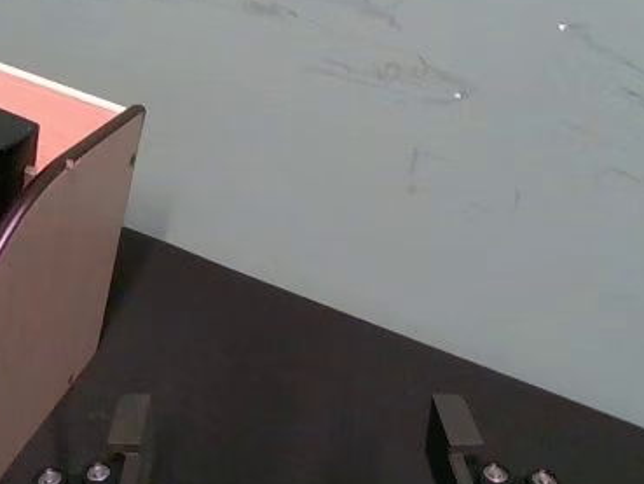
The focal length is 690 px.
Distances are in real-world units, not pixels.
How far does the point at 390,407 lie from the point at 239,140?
0.594ft

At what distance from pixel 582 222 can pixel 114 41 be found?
30.0cm

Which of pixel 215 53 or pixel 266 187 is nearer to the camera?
pixel 215 53

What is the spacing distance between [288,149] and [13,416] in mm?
227

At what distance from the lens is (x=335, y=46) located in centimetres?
38.9

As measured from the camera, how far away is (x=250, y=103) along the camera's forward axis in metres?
0.413

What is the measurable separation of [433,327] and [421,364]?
0.039m

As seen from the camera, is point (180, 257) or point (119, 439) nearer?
point (119, 439)

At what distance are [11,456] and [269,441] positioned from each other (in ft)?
0.391

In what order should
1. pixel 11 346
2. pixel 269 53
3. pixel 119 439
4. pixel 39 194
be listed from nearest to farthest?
pixel 119 439 < pixel 39 194 < pixel 11 346 < pixel 269 53

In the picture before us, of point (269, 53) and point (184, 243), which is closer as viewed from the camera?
point (269, 53)

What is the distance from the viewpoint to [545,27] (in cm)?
36.7

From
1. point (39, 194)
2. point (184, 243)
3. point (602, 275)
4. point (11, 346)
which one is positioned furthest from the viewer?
point (184, 243)

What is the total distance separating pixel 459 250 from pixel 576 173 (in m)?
0.081

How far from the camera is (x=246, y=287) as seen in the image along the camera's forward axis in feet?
1.427

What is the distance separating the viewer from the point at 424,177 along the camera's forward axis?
41.6 centimetres

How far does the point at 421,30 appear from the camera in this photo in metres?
0.378

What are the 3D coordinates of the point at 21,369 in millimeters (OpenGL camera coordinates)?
(-113, -48, -251)

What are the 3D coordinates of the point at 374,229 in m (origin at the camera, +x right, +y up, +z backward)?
(0.032, 0.008, -0.436)

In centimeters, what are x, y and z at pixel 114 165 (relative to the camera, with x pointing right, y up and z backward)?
(-8.3, 3.1, -26.8)

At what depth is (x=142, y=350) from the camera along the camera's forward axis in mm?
358

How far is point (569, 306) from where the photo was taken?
437mm

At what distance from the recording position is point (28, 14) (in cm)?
41.1
